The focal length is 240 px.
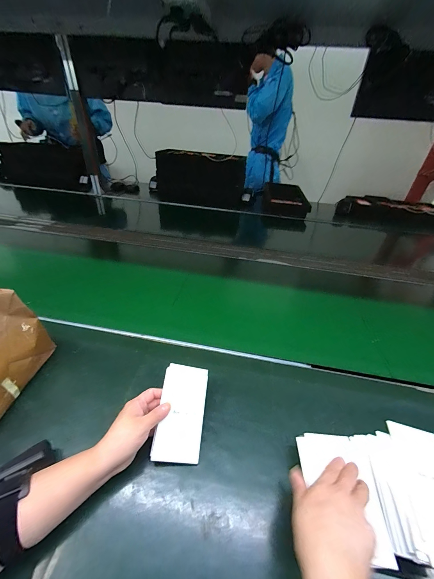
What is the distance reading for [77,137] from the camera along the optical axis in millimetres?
1494

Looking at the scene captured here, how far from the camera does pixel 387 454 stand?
1.065 ft

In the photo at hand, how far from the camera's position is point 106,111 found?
138.7 centimetres

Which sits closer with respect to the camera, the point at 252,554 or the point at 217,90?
the point at 252,554

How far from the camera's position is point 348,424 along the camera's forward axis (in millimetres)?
389

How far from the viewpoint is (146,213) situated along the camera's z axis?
1.42 metres

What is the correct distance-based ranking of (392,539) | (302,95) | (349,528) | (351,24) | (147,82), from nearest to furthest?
1. (349,528)
2. (392,539)
3. (351,24)
4. (147,82)
5. (302,95)

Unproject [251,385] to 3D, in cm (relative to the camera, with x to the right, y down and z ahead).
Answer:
(6.3, 17.8, 44.1)

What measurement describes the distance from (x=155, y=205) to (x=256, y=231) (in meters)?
0.59

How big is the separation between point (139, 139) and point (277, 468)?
4.991ft

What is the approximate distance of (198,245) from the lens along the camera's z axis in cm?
89.1

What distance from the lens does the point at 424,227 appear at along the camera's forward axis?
4.457ft

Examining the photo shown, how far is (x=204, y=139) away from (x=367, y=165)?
1.13 m

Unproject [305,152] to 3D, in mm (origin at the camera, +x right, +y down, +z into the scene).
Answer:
(640, -986, 1723)

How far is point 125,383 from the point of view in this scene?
436 millimetres

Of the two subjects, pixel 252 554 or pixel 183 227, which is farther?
pixel 183 227

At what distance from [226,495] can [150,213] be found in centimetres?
139.0

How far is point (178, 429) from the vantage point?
0.35 m

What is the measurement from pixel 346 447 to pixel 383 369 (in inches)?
9.12

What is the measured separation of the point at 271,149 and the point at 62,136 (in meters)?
1.32

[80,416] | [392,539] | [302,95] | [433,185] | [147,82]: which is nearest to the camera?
[392,539]

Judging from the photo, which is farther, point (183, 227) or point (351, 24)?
point (183, 227)

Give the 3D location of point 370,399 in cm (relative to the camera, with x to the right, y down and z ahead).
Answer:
(27.6, 19.9, 43.1)
